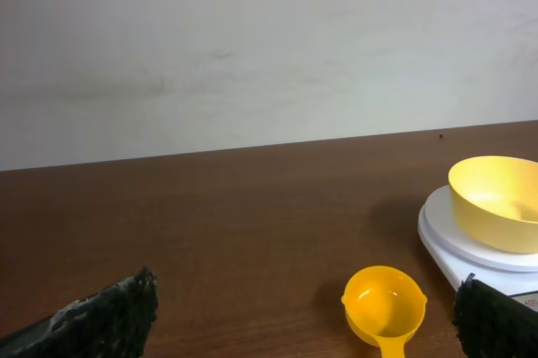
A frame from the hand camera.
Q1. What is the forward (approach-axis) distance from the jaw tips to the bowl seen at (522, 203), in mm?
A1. roughly 232 mm

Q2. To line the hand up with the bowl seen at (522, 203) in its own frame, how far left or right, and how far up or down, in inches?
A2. 9 in to the right, 4 in down

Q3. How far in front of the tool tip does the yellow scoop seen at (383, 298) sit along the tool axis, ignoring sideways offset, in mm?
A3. roughly 135 mm

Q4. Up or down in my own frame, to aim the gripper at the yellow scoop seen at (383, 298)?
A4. down

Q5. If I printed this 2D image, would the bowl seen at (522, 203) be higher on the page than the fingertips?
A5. yes

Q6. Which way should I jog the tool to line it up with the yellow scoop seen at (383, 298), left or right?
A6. right

